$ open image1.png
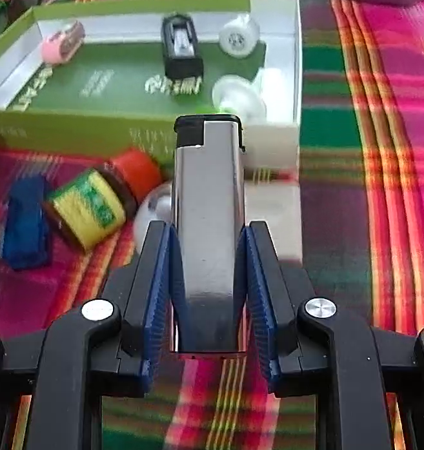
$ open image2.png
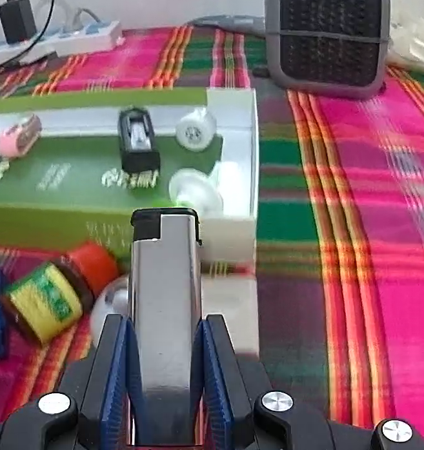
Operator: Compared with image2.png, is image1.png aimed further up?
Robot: no
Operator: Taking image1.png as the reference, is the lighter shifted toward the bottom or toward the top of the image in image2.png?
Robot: toward the bottom
